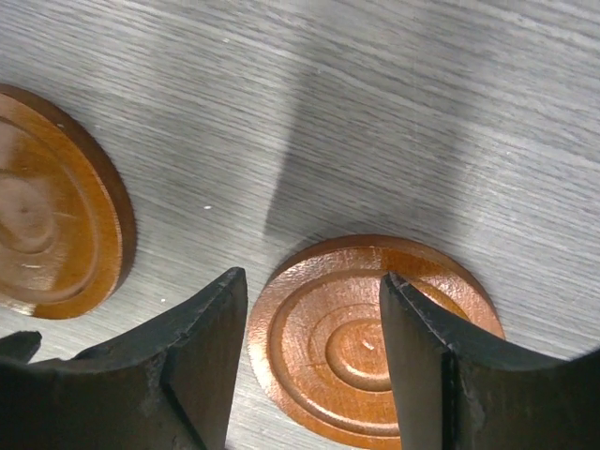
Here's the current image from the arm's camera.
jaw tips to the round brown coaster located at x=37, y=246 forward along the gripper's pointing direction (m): 0.030
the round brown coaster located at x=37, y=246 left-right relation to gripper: left
